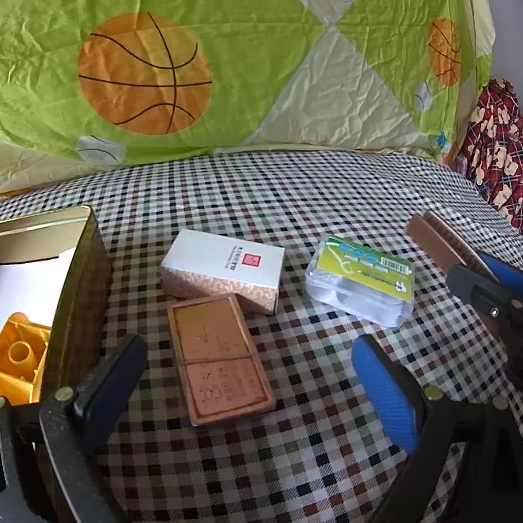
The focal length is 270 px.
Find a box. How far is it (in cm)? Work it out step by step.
Pixel: (203, 264)
Endpoints: (163, 259), (279, 281)
Size in the image = sqrt((279 - 163)^2 + (281 - 259)^2) = 118 px
True size: about 7.4 cm
Distance from the camera = focal length * true size / size in the image = 270 * 7.4 / 118 = 16.9 cm
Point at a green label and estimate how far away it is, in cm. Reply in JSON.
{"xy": [388, 274], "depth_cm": 16.7}
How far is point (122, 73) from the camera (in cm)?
21.4
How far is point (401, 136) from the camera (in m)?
0.407
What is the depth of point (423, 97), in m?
0.358
